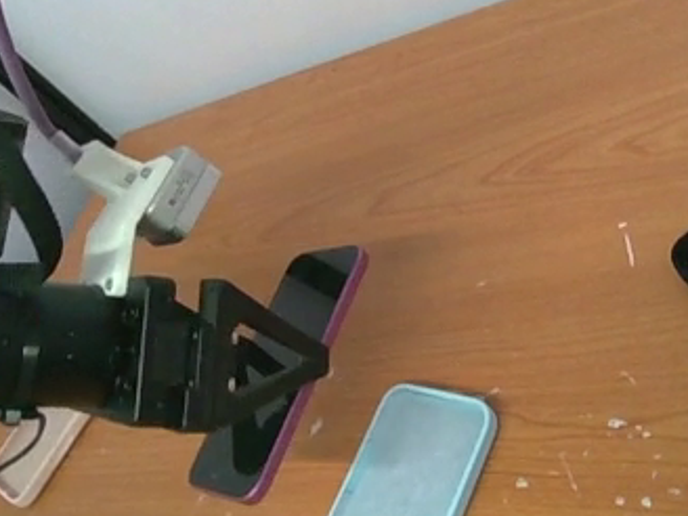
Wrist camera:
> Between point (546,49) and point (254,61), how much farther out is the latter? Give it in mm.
225
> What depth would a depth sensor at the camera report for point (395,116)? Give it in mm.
666
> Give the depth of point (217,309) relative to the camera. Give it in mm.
360
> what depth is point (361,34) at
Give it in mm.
763
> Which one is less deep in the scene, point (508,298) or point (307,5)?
point (508,298)
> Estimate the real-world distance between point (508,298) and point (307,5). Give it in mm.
390
